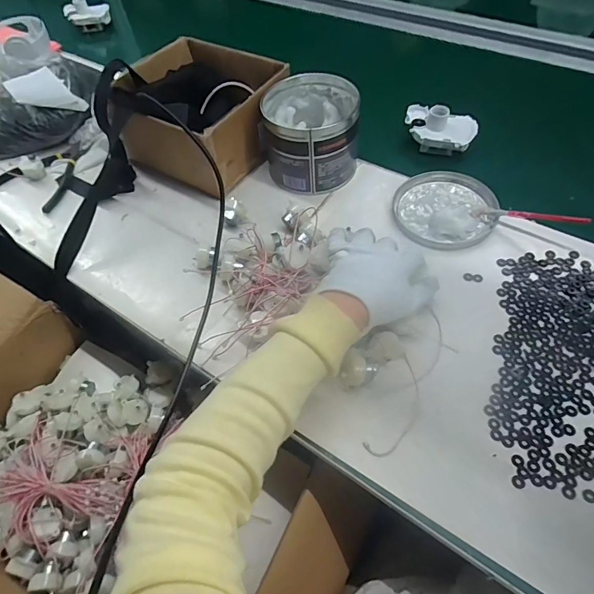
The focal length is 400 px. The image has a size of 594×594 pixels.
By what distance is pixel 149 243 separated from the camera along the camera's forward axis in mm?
537

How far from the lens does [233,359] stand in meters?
0.435

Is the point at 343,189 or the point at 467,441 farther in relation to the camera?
the point at 343,189

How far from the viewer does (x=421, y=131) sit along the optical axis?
1.889 feet

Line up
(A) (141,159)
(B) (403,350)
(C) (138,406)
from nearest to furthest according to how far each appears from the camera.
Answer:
(B) (403,350) → (C) (138,406) → (A) (141,159)

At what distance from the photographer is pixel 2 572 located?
41.8 centimetres

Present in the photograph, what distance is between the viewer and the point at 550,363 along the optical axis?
1.329 ft

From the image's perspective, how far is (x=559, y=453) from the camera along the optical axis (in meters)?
0.357

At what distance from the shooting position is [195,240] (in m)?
0.525

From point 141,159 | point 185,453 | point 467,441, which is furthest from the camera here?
point 141,159

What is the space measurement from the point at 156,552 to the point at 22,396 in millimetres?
417

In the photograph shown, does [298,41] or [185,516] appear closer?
[185,516]

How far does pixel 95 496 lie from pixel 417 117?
64.2cm

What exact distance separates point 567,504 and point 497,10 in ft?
3.826

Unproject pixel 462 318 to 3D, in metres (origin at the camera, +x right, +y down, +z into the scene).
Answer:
(0.179, 0.024, 0.436)

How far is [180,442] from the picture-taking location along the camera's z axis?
0.287 m

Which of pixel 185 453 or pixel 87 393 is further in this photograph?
pixel 87 393

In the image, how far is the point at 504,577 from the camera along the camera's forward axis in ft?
1.022

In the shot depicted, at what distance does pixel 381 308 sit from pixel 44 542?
1.436 ft

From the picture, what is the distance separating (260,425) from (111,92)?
1.498ft

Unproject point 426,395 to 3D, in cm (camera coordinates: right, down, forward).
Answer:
(12.7, 9.7, 39.4)

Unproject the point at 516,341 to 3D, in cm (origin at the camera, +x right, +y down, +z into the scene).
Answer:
(22.9, 4.7, 42.1)

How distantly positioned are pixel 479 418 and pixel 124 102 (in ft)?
1.761
